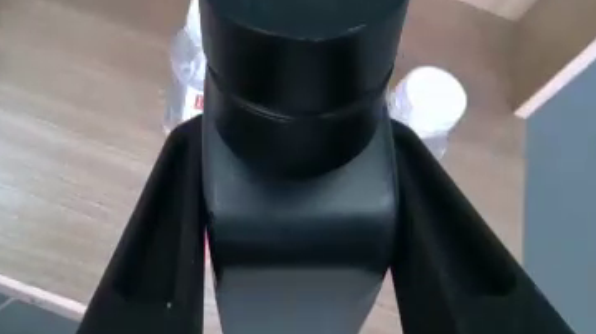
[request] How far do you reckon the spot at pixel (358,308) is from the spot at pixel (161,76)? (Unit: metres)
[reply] 0.414 m
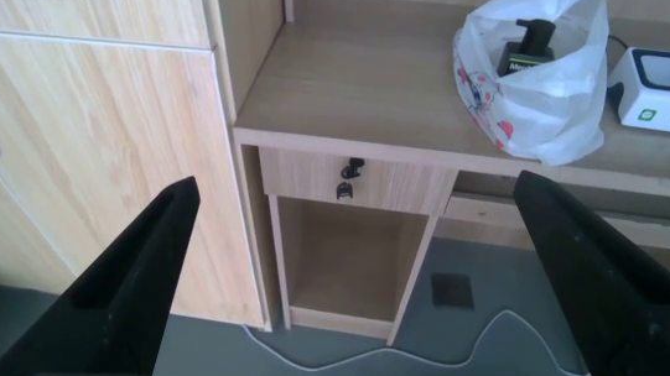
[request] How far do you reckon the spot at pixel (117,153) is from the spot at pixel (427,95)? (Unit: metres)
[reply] 0.471 m
